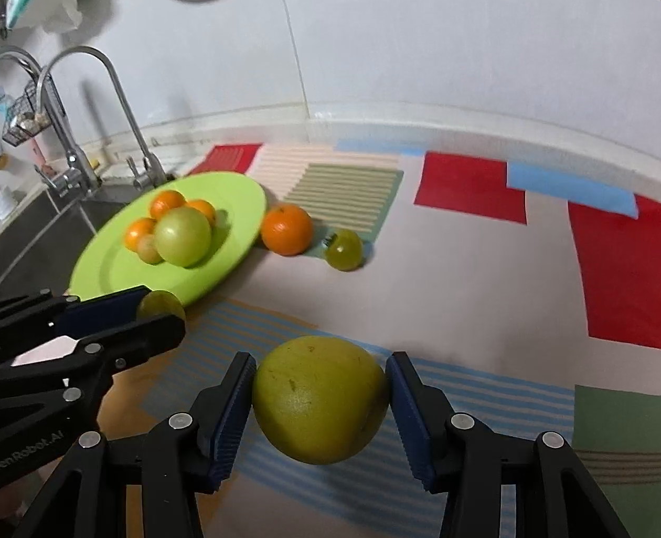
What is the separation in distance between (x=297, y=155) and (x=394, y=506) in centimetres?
35.3

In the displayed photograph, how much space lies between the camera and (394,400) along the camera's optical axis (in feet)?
0.34

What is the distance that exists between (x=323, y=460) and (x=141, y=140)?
0.46m

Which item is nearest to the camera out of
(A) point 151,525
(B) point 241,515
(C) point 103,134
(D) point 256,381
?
(A) point 151,525

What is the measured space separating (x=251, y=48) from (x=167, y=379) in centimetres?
36.8

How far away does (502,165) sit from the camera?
0.929ft

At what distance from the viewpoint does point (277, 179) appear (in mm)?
349

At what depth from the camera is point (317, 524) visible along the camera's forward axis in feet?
0.40

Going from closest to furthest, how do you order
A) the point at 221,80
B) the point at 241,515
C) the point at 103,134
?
the point at 241,515 → the point at 221,80 → the point at 103,134

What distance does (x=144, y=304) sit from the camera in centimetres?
14.2

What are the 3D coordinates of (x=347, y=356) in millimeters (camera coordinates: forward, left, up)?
(105, -6, -29)

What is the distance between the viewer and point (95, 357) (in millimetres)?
94

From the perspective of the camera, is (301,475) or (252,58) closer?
(301,475)

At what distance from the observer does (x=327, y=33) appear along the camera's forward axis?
11.06 inches

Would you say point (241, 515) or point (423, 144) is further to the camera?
point (423, 144)

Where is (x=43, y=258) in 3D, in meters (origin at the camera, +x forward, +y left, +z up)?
(0.393, 0.492, 0.020)

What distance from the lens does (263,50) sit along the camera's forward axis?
318 mm

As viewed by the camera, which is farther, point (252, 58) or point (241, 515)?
point (252, 58)

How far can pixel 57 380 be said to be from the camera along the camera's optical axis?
7.8 cm

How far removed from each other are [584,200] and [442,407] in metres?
0.29

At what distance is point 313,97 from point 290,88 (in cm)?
3.1

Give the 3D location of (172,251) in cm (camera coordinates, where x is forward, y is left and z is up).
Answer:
(23.8, 12.6, 1.4)

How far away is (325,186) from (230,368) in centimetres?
24.7
